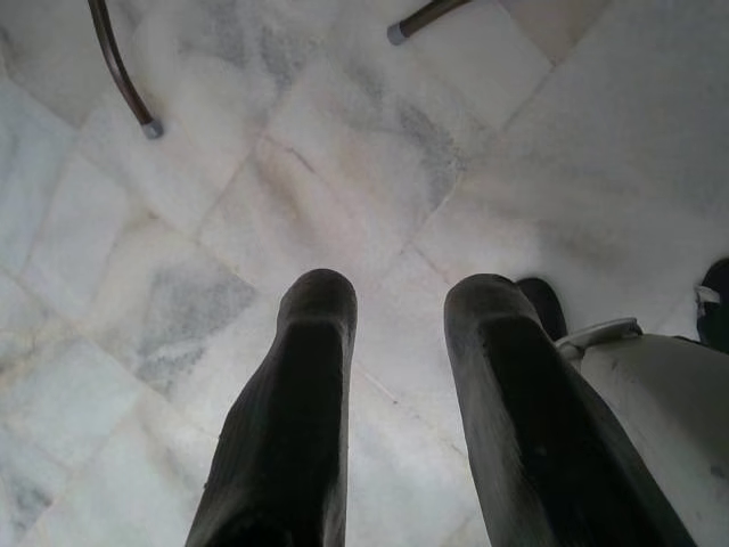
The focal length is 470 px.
Input: What is the distance between the camera and the white marble floor seen at <285, 170>? A rough figure will do.
Output: 607 millimetres
Input: How far is the white marble floor seen at <285, 170> located from the spot at pixel <578, 91>? A rough figure will do.
Output: 363 millimetres
Input: The spot at pixel <518, 91> to the spot at pixel <292, 153>, how far? A rough figure will do.
Output: 286 millimetres
Input: distance camera the spot at pixel <518, 91>
A rough figure will do.
Output: 544 millimetres
Input: Which of the spot at pixel <598, 41> or the spot at pixel <417, 494> is the shorter distance from the camera?
Output: the spot at pixel <598, 41>
Input: depth of the spot at pixel <292, 153>
A rough figure will do.
Output: 604 millimetres
Input: From this vantage point, how far off is the spot at pixel <578, 91>? A rough figure will do.
Output: 531 millimetres
